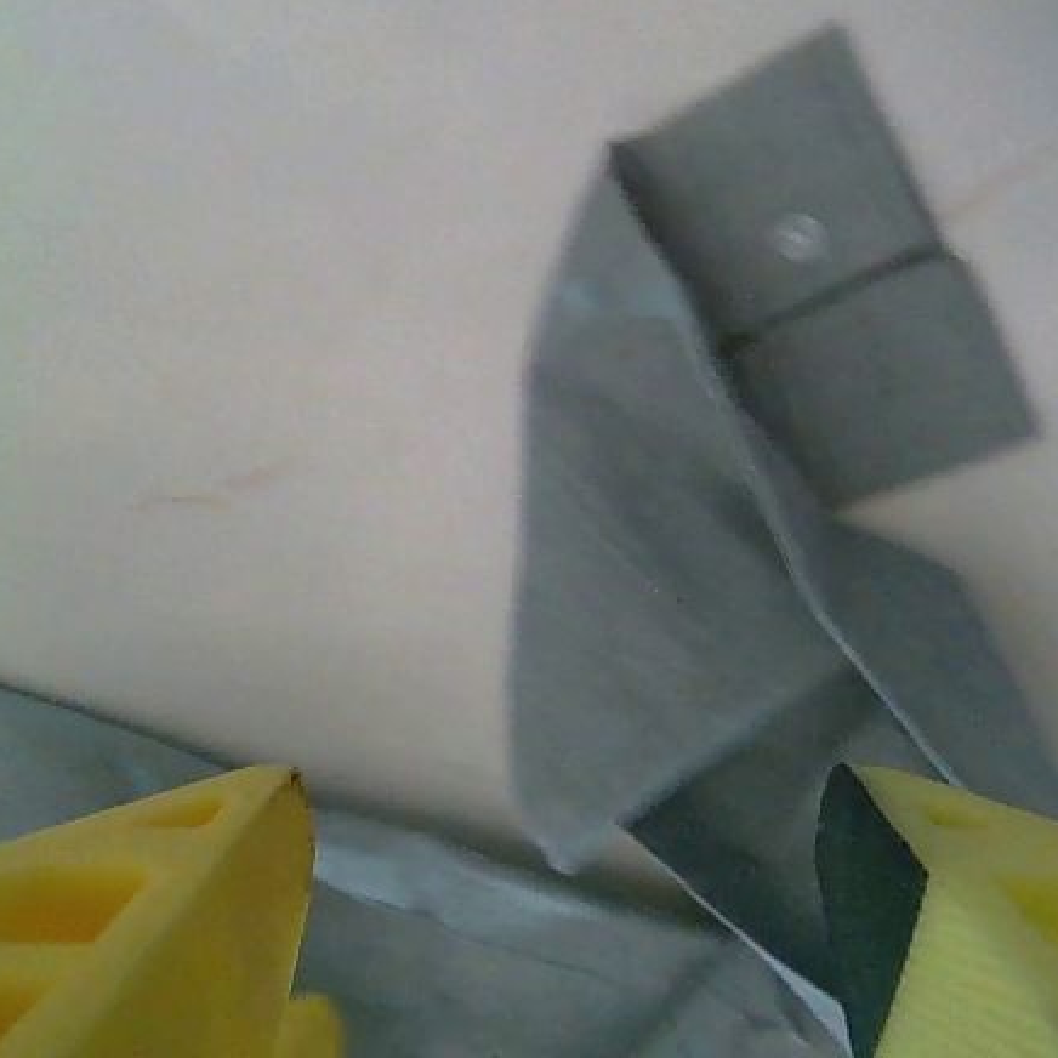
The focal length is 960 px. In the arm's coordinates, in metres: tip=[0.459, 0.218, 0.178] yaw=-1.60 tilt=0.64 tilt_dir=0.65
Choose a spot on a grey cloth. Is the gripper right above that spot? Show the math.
Grey cloth: pixel (768, 348)
Where the gripper would land: (821, 629)
Gap right in the image ≈ -0.016 m
Gap up in the image ≈ 0.069 m
Image right, in the arm's axes = (cos(yaw), sin(yaw)) = (cos(-1.60), sin(-1.60)) = (-0.029, -1.000)
Image up, in the arm's axes = (-sin(yaw), cos(yaw)) = (1.000, -0.029)
Move = gap right * image right + gap up * image up = -0.016 * (-0.029, -1.000) + 0.069 * (1.000, -0.029) = (0.069, 0.014) m
Goal = tip + move = (0.459, 0.218) + (0.069, 0.014) = (0.528, 0.232) m
Length of the move = sqrt(0.069^2 + 0.014^2) = 0.070 m
Lined up (within 0.02 m)? 0.070 >= 0.02, so no
